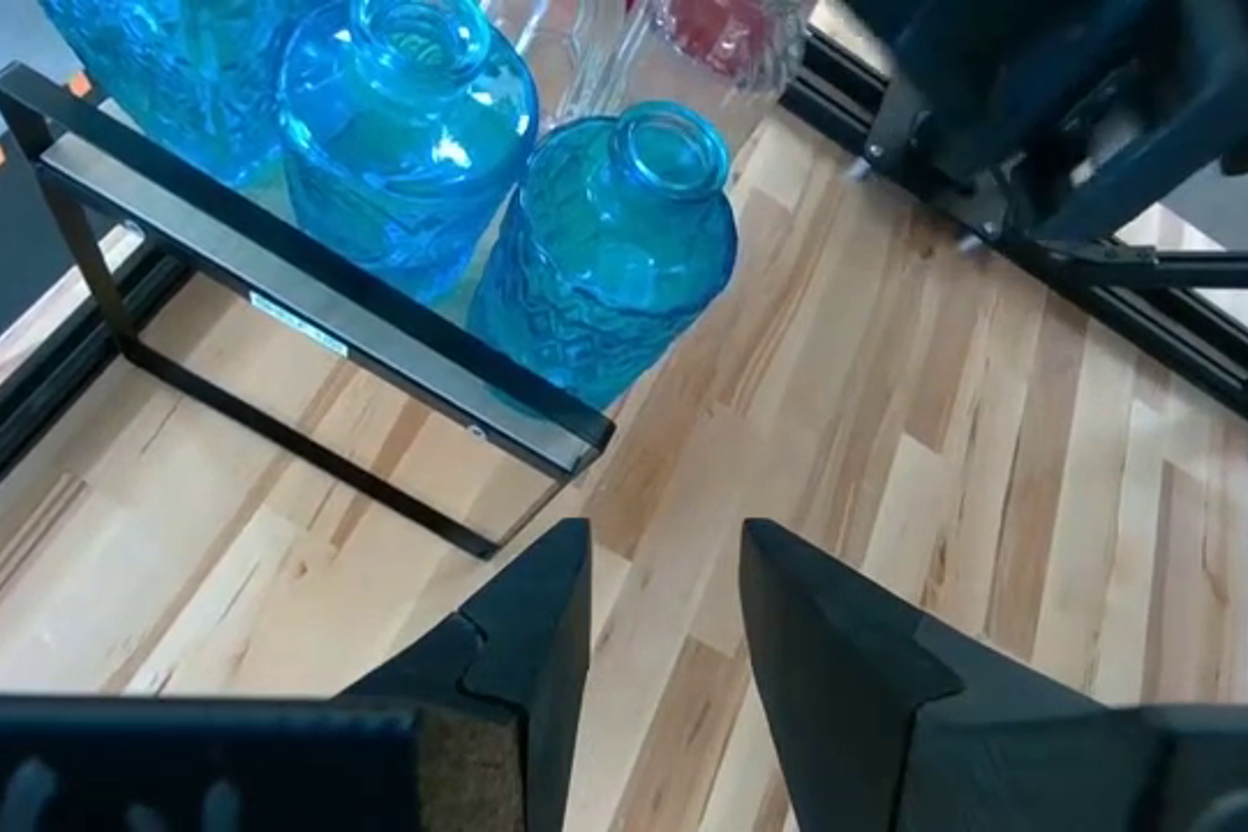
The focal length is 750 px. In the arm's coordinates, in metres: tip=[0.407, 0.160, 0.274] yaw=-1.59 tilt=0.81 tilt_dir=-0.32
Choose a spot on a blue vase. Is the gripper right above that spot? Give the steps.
Blue vase: pixel (615, 246)
Spot straight below the gripper: (456, 691)
Offset right in the picture ≈ 0.005 m
Offset up in the picture ≈ 0.088 m
Picture right, in the arm's axes = (cos(yaw), sin(yaw)) = (cos(-1.59), sin(-1.59)) = (-0.019, -1.000)
Picture up, in the arm's axes = (-sin(yaw), cos(yaw)) = (1.000, -0.019)
Move = offset right × picture right + offset up × picture up = 0.005 × (-0.019, -1.000) + 0.088 × (1.000, -0.019) = (0.088, -0.007) m
New position = tip + move = (0.407, 0.160) + (0.088, -0.007) = (0.495, 0.153) m
Distance to move = √(0.088² + (-0.007)²) = 0.088 m
Lined up (within 0.02 m)? 0.088 ≥ 0.02, so no
